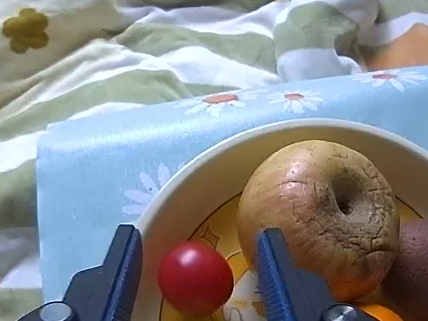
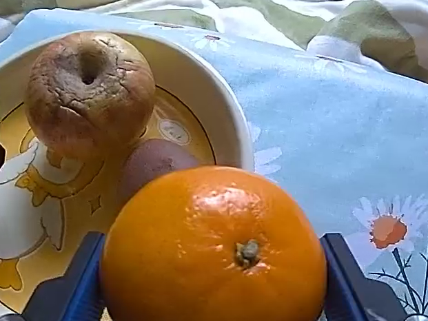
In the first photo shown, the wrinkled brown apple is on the right.
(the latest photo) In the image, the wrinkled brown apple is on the left.
